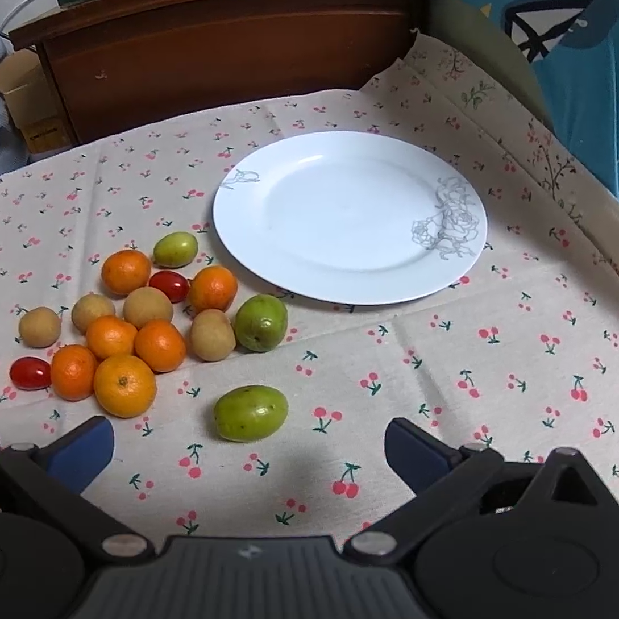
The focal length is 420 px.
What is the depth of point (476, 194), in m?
0.289
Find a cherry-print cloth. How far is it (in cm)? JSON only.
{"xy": [574, 335], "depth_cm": 21.6}
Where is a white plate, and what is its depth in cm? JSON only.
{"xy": [340, 217], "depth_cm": 30.4}
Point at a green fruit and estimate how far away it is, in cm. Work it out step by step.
Position in the image: (249, 412)
Opposite edges: (214, 415), (287, 411)
Size in pixels = √((287 - 214)² + (415 - 411)²) = 73 px
Physical size ≈ 3.5 cm
Depth = focal length · physical size / size in pixels = 420 · 3.5 / 73 = 20.1 cm
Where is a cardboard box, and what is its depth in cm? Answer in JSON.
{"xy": [19, 76], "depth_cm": 59.2}
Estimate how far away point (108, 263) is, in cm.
27.4
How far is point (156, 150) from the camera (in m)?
0.402
